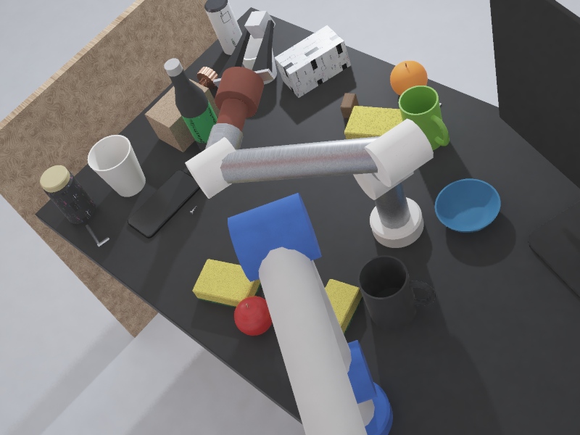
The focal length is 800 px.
At what distance from the camera does the jar seen at (67, 194) appear? Roughly is fine. Reply in plain English. I'd estimate 154 cm.
Tell me if the bolt seen at (206, 77) is nearer to the camera than 80 cm. No.
Camera distance of the sponge seen at (224, 284)? Roughly is fine. Reply in plain English. Maybe 140 cm.
Which is closer to where the photo was taken from, the box seen at (312, 61) or the surface at (326, 383)? Reply in plain English. The surface at (326, 383) sits closer.
